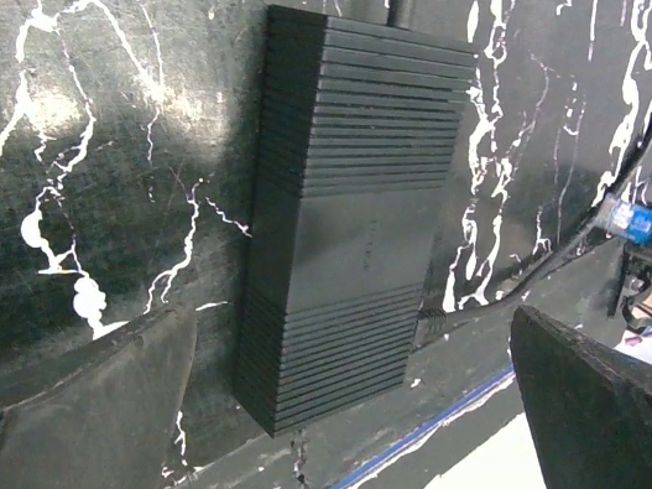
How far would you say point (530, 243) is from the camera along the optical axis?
302 mm

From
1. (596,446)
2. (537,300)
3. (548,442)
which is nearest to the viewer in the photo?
(596,446)

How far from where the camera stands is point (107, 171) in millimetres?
147

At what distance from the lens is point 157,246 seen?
164 millimetres

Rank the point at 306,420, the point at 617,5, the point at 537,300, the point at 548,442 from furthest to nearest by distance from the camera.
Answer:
1. the point at 537,300
2. the point at 617,5
3. the point at 306,420
4. the point at 548,442

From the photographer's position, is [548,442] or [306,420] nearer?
[548,442]

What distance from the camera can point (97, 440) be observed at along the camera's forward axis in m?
0.097

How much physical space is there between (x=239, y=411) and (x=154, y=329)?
101 millimetres

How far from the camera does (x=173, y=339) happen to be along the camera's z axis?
0.134m

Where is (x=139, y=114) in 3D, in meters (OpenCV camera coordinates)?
(-0.050, -0.035, 0.146)

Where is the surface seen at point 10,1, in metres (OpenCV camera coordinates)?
(-0.069, -0.053, 0.121)

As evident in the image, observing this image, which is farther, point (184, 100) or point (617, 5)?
point (617, 5)

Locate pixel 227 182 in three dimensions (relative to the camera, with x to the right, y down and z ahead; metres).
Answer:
(-0.031, -0.019, 0.170)

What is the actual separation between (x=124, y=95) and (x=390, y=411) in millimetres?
210

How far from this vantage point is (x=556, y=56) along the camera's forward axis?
0.248 m

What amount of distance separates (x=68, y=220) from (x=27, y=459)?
0.270ft

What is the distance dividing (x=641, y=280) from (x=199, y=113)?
40.7cm

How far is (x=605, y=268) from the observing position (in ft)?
1.279

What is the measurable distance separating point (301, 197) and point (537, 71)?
152 mm

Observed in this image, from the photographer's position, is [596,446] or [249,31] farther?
[249,31]

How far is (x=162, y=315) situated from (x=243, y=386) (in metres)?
0.077

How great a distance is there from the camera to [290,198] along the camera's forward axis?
0.160m

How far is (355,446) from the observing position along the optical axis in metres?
0.276
